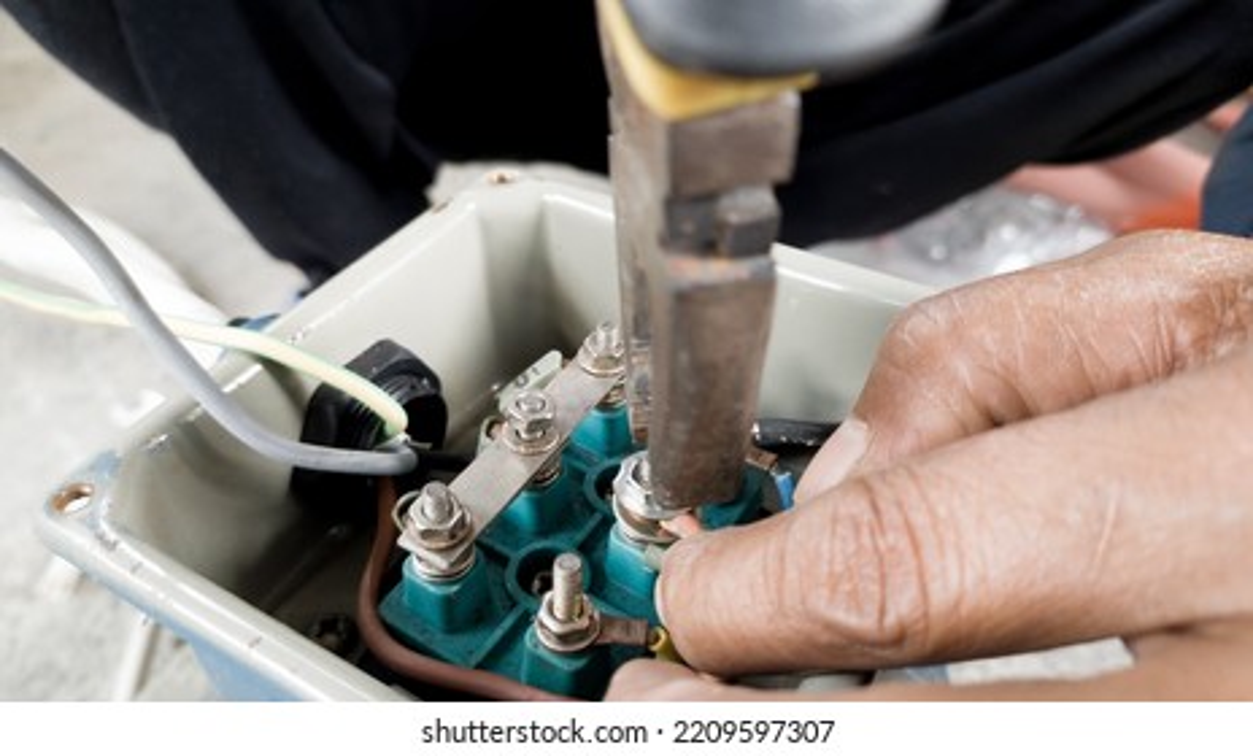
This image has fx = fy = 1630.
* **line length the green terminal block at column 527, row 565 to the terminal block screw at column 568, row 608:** 2.6 centimetres
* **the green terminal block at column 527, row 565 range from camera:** 26.1 centimetres
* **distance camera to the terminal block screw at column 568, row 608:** 23.6 centimetres
